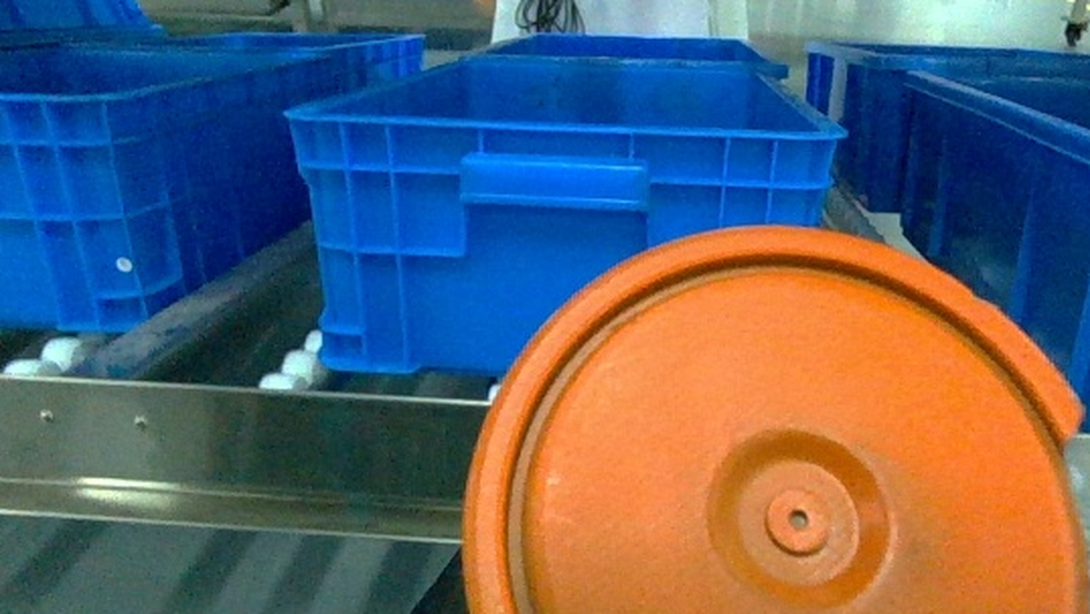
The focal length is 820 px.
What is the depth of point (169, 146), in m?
0.57
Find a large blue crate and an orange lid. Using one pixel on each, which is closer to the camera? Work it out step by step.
Large blue crate: at (483, 185), depth ≈ 45.1 cm
Orange lid: at (774, 552), depth ≈ 6.5 cm
Depths: 6.5 < 45.1
Closer to the camera: orange lid
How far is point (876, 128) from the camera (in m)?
0.90
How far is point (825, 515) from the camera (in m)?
0.07
